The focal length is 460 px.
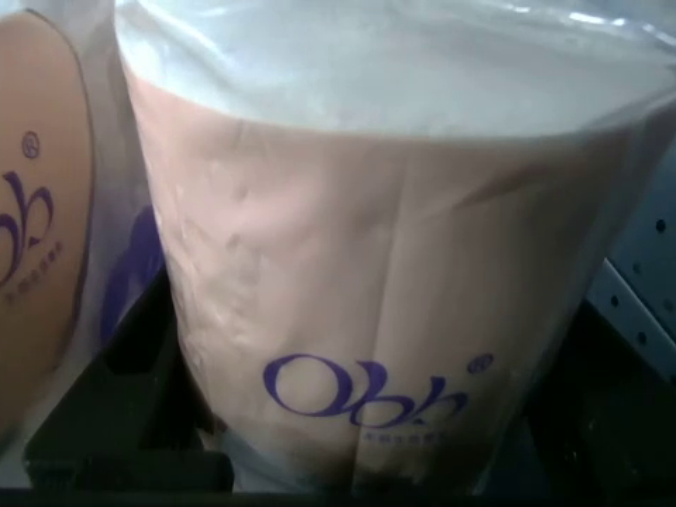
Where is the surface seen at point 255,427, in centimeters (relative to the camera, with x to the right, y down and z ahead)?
(-1.4, 2.9, 7.7)

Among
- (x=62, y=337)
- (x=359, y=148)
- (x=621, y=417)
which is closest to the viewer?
(x=359, y=148)

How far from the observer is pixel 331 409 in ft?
0.23

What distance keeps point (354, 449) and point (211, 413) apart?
2.7cm

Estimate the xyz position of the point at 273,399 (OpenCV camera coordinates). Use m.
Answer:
(-0.010, 0.023, 0.071)

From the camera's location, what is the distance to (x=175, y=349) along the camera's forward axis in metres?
0.08

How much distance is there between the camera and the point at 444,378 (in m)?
0.07

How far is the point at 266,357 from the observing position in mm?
66

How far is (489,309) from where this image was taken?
61 millimetres

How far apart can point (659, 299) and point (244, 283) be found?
0.699 ft

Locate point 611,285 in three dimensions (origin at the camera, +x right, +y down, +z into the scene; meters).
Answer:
(0.138, 0.016, 0.239)

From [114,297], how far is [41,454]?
0.231ft

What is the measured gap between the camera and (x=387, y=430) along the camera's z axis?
2.84 inches

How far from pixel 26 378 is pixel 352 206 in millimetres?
92

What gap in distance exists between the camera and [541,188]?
2.02 inches

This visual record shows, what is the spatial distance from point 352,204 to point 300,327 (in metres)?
0.02

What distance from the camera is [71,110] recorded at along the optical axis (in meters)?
0.10

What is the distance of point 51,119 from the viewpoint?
0.10m

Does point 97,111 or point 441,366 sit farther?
point 97,111

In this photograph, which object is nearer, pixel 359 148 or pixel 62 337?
pixel 359 148

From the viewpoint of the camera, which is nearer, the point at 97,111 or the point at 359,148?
the point at 359,148

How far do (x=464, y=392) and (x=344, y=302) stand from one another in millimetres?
26

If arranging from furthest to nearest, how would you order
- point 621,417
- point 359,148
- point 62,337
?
point 62,337 > point 621,417 > point 359,148
